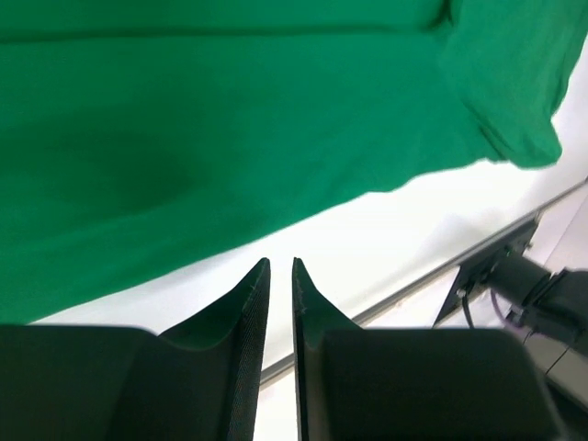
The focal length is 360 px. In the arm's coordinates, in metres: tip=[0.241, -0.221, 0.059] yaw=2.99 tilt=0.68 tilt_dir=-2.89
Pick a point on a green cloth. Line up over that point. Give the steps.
Green cloth: pixel (175, 130)
Going straight down, the gripper lands at: (224, 210)
Offset right in the image ≈ -0.017 m
Offset up in the image ≈ 0.045 m
Image right, in the arm's axes = (cos(yaw), sin(yaw)) = (cos(2.99), sin(2.99)) = (-0.989, 0.151)
Image up, in the arm's axes = (-sin(yaw), cos(yaw)) = (-0.151, -0.989)
Move = offset right × image right + offset up × image up = -0.017 × (-0.989, 0.151) + 0.045 × (-0.151, -0.989) = (0.010, -0.047) m
Goal = tip + move = (0.241, -0.221) + (0.010, -0.047) = (0.251, -0.268) m
Distance to move = √(0.010² + (-0.047)²) = 0.048 m
Lined up before moving (within 0.02 m)? 0.048 ≥ 0.02, so no
